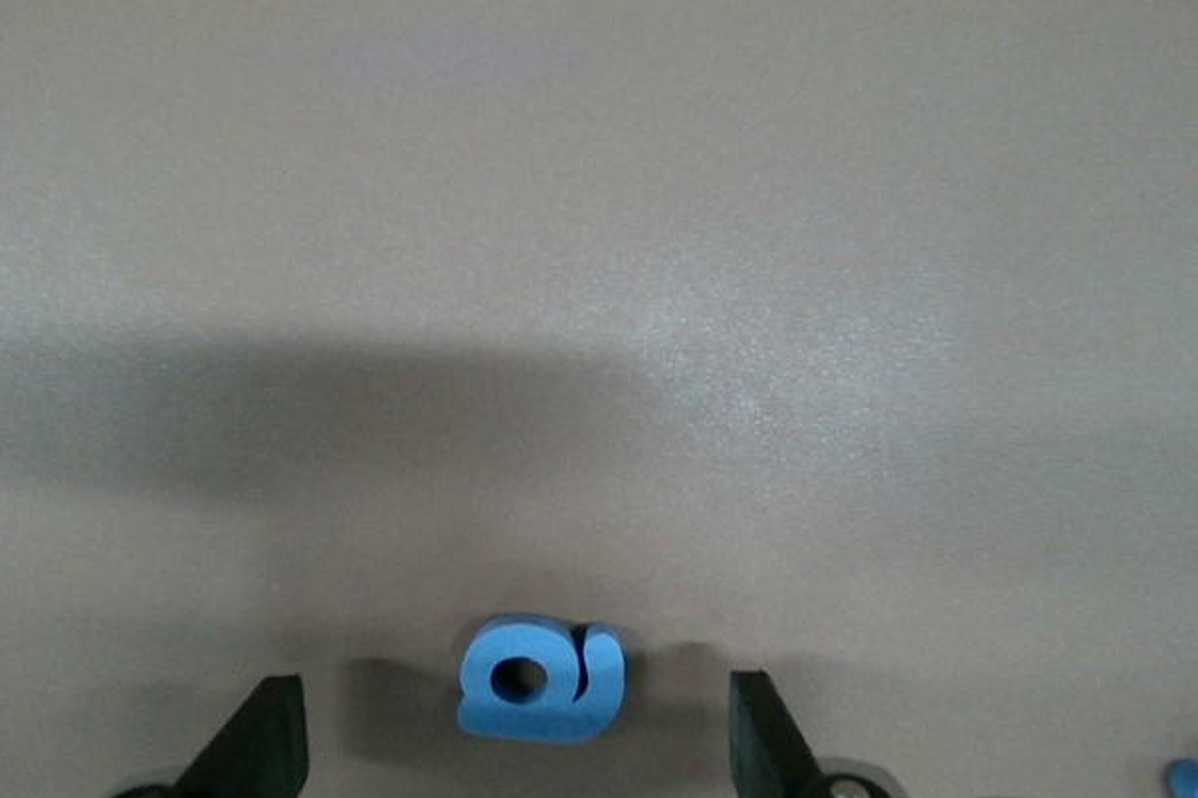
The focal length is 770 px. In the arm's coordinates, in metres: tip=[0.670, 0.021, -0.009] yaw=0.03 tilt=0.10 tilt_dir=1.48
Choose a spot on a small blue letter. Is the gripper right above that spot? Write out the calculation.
Small blue letter: at (571, 705)
Going straight down, the gripper lands at: (518, 690)
Offset right in the picture ≈ 0.011 m
Offset up in the picture ≈ 0.001 m
Picture right, in the arm's axes = (cos(yaw), sin(yaw)) = (cos(0.03), sin(0.03)) = (1.000, 0.030)
Picture up, in the arm's axes = (-sin(yaw), cos(yaw)) = (-0.030, 1.000)
Move = offset right × picture right + offset up × picture up = 0.011 × (1.000, 0.030) + 0.001 × (-0.030, 1.000) = (0.011, 0.001) m
Target = tip + move = (0.670, 0.021) + (0.011, 0.001) = (0.681, 0.022) m
Length of the move = √(0.011² + 0.001²) = 0.011 m
Lined up (within 0.02 m)? 0.011 < 0.02, so yes
